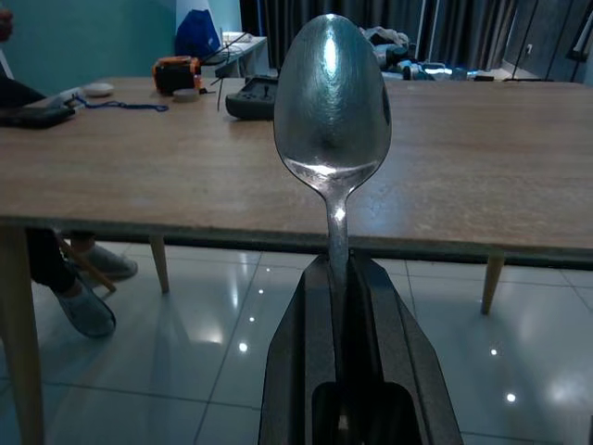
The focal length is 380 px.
Depth-wise, of the spot at pixel (177, 179) and the spoon at (333, 102), the nearer is the spoon at (333, 102).
The estimated depth of the spot at pixel (320, 176) from the camera is 12.5 cm.
The difference in camera distance, the spot at pixel (82, 293) minus the spot at pixel (439, 92), is 14.1 cm.
From the viewpoint of this photo, the spot at pixel (532, 167) is 49.0 cm away.
